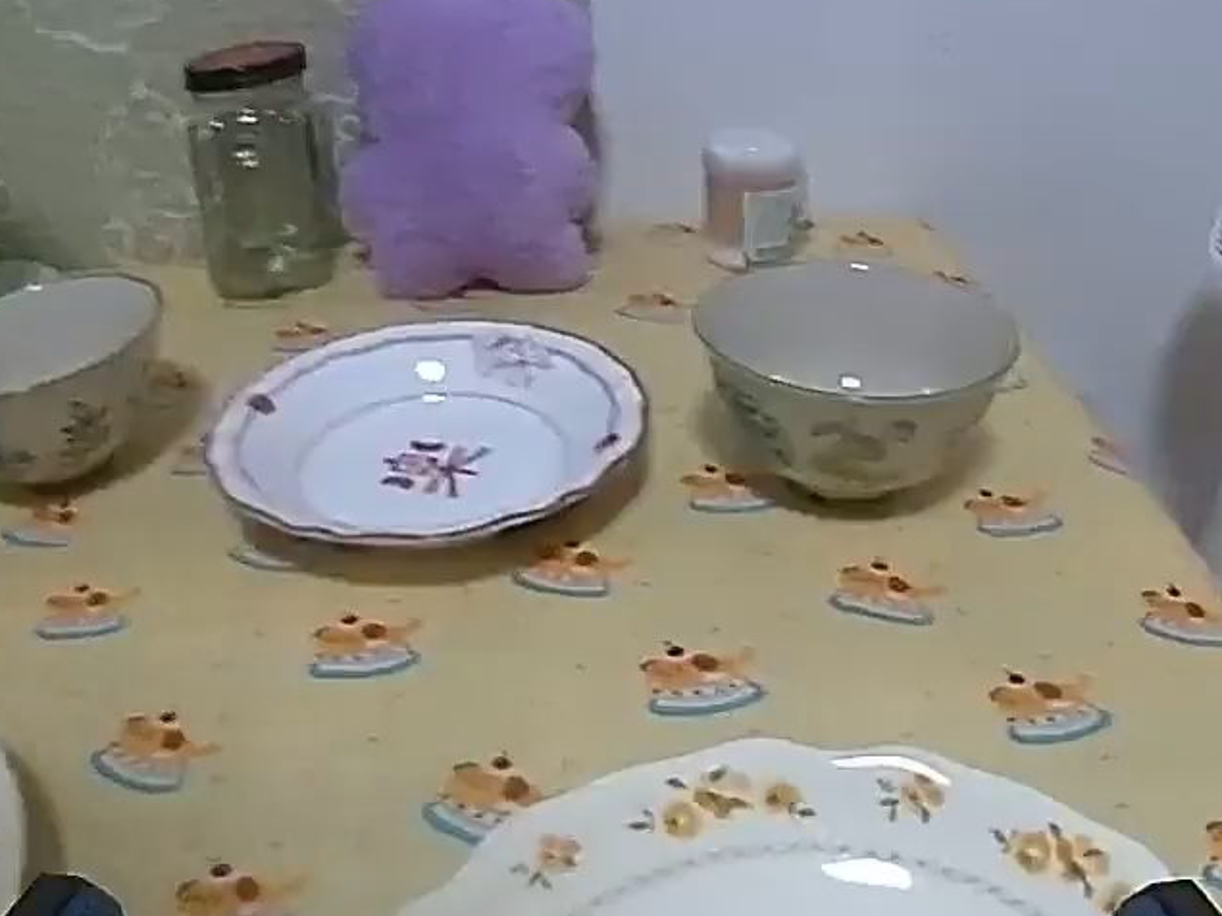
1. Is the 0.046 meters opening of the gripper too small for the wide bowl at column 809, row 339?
yes
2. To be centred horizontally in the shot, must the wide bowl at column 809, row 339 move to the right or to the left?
left
